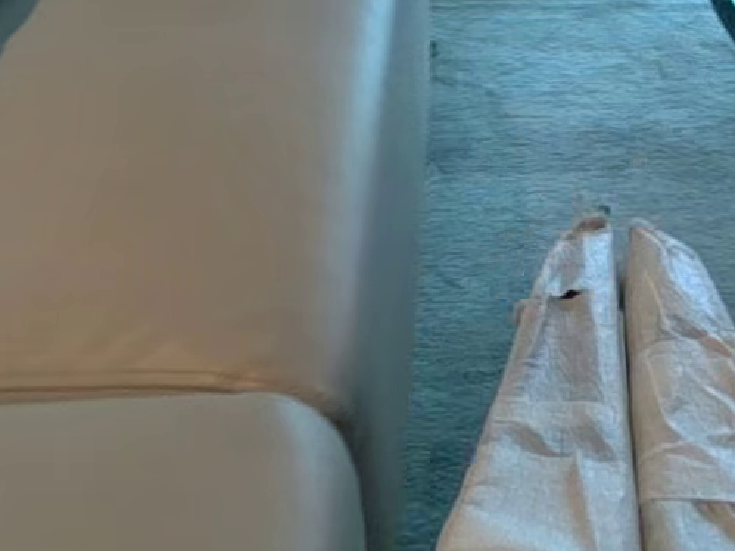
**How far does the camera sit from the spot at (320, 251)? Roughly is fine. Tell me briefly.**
The spot at (320, 251) appears at a camera distance of 20in.

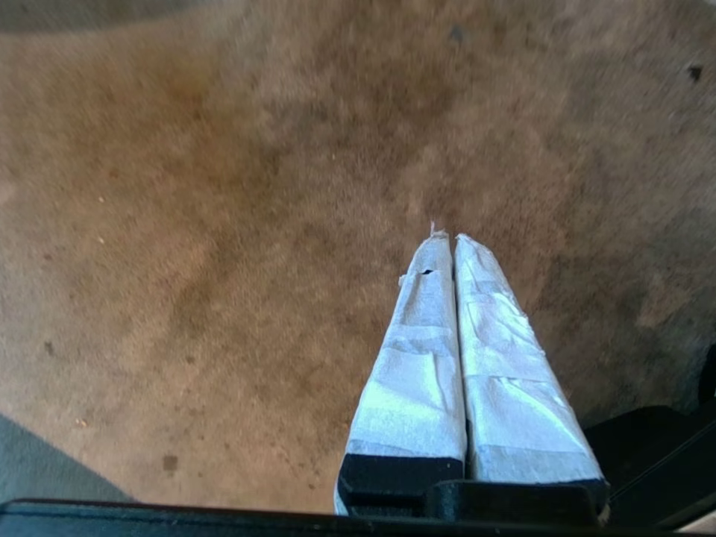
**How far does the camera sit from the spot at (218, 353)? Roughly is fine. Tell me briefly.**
The spot at (218, 353) appears at a camera distance of 21in.

